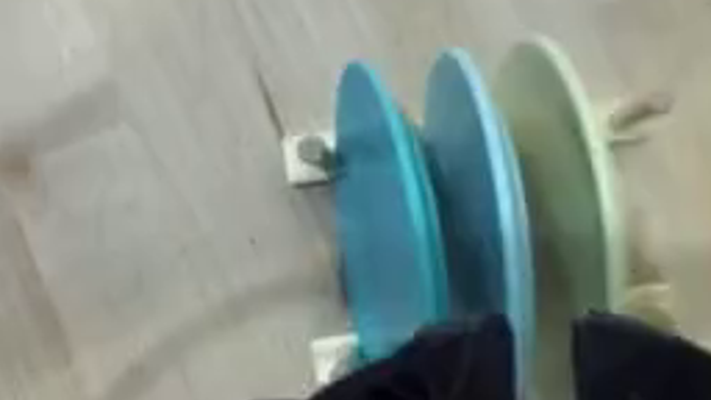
(1) Compare the depth of point column 43, row 15 and point column 454, row 226. Which is farther?
Solution: point column 43, row 15
(2) Please determine how far apart point column 4, row 262 and point column 101, row 18 are. Report lengths in inches. Number only.
Solution: 3.4
(3) Find the distance between point column 101, row 18 and the camera. Report lengths in inches. Number only.
Solution: 14.2
